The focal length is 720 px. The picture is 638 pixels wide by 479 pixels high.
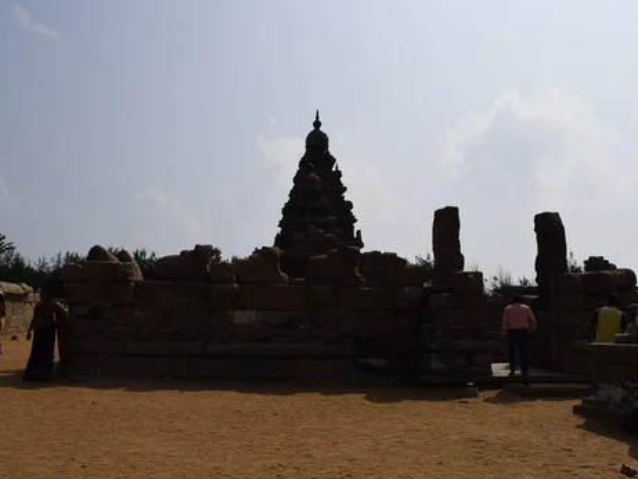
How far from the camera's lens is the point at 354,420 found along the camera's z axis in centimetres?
882

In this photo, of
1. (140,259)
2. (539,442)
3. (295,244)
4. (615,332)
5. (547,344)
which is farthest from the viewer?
(140,259)

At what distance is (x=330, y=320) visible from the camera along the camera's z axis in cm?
1224

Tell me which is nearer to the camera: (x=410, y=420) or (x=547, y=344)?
(x=410, y=420)

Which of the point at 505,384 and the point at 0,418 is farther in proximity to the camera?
the point at 505,384

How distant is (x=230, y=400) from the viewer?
990 centimetres

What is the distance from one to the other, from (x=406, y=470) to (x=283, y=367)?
5764 mm

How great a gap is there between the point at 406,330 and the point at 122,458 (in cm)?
680

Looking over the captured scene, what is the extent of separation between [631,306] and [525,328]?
1746mm

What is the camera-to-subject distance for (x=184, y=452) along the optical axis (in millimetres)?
6943

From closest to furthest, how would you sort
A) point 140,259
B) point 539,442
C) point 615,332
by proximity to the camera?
point 539,442, point 615,332, point 140,259

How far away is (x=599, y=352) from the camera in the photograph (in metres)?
9.47

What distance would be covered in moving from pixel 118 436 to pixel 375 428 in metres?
2.84

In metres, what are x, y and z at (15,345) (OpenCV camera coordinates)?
(-7.54, 2.64, 17.96)

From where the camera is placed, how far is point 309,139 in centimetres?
3657

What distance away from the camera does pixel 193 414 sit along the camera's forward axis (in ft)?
29.0

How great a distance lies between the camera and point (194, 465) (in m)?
6.42

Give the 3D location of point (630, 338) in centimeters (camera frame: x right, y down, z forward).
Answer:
(390, 124, 908)

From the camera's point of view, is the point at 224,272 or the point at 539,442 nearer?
the point at 539,442

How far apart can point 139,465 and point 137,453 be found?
450 mm

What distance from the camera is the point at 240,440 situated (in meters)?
7.49

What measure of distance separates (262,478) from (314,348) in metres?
6.01

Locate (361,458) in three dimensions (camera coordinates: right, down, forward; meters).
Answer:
(0.40, 2.05, 6.76)
